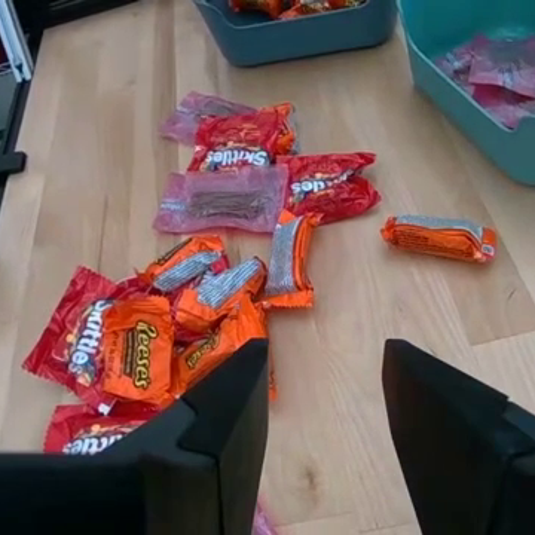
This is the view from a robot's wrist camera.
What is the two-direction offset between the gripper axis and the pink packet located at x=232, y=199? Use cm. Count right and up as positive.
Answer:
[-5.4, -2.9]
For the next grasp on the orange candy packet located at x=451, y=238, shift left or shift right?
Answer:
right
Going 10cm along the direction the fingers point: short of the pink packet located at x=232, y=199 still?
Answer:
Yes.
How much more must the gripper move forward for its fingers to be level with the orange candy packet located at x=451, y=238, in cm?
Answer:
21.3
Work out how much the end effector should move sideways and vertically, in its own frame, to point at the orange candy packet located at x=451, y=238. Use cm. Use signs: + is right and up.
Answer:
[10.2, -3.7]
